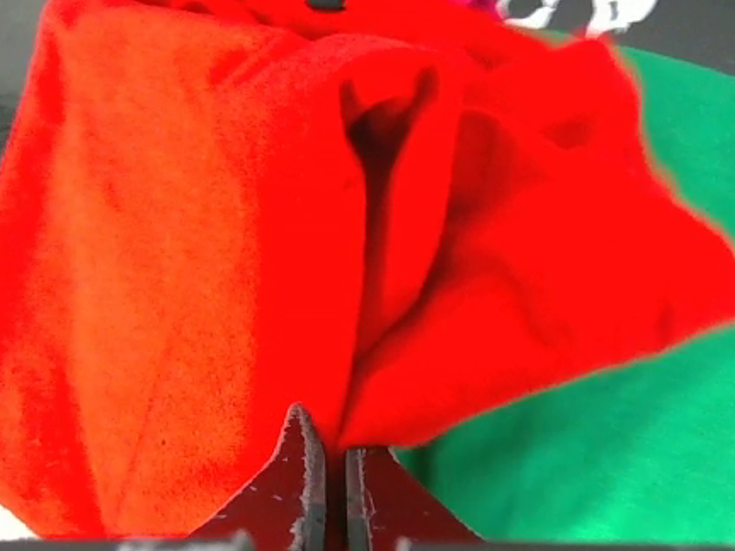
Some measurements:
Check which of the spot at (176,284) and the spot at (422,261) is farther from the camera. spot at (176,284)
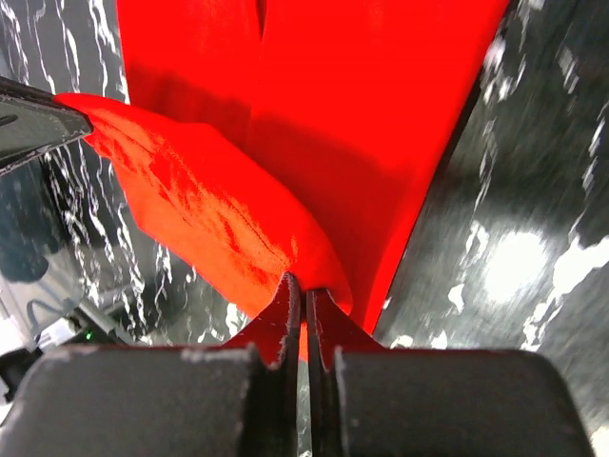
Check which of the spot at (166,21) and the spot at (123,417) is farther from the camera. spot at (166,21)
